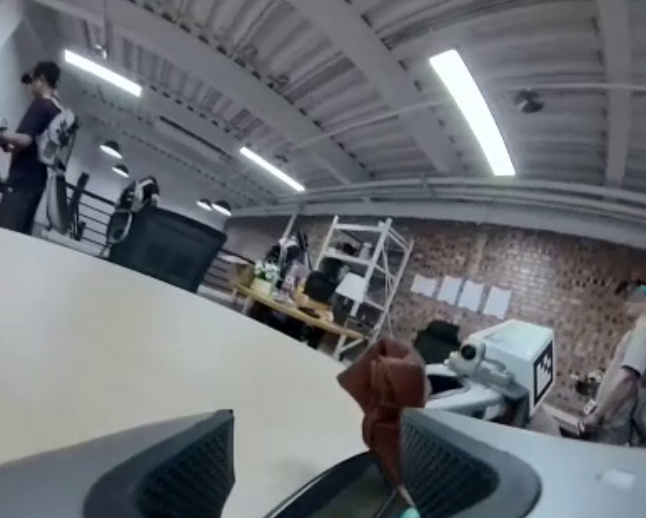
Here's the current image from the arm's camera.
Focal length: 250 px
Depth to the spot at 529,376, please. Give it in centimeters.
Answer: 18.0 cm
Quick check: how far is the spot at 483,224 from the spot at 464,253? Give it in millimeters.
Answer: 426 mm
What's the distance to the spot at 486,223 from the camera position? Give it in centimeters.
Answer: 272.5 cm
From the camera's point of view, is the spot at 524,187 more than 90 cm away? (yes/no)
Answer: yes
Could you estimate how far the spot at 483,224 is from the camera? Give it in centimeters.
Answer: 278.5 cm
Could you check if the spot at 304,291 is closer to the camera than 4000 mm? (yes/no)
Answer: yes
